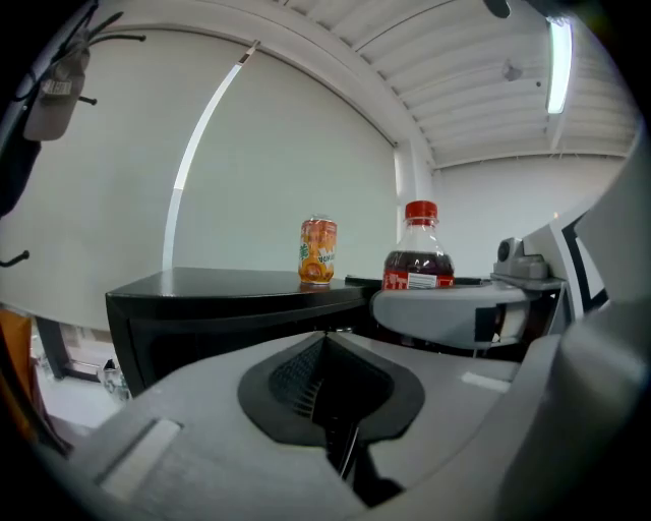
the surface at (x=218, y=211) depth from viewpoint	22.0 inches
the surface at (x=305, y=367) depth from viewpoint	3.2 inches
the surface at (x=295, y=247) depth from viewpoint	31.5 inches
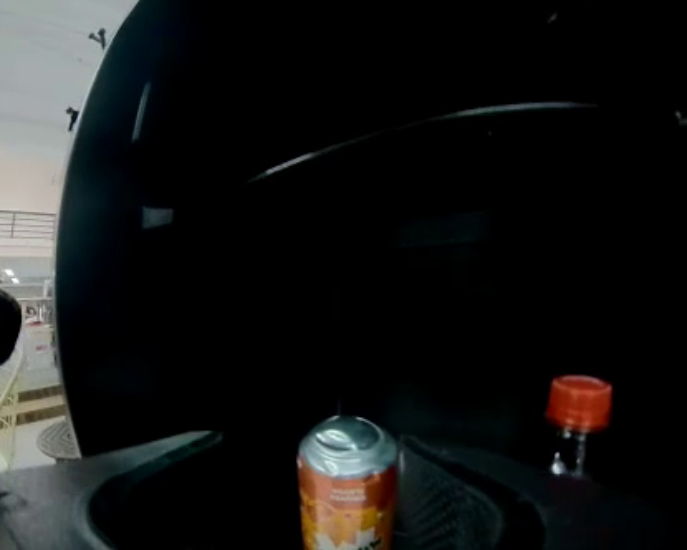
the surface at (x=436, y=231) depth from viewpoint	12.6 inches
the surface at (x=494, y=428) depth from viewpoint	10.4 inches
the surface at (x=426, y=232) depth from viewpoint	12.8 inches
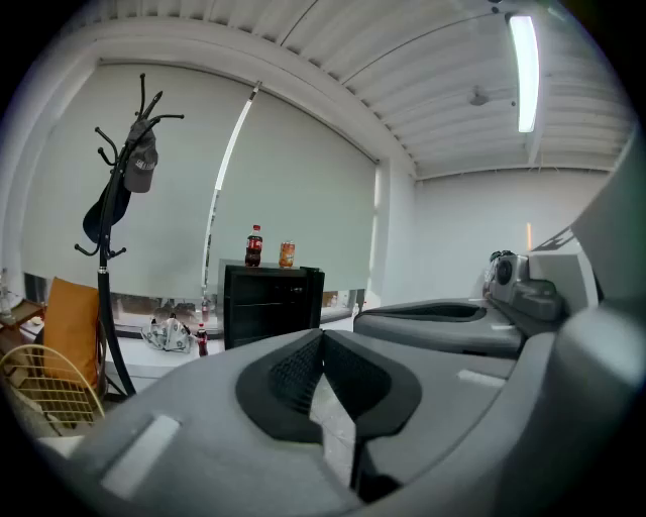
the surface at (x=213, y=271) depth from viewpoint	35.2 inches
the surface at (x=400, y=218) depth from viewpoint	81.6 inches
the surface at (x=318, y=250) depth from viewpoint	56.1 inches
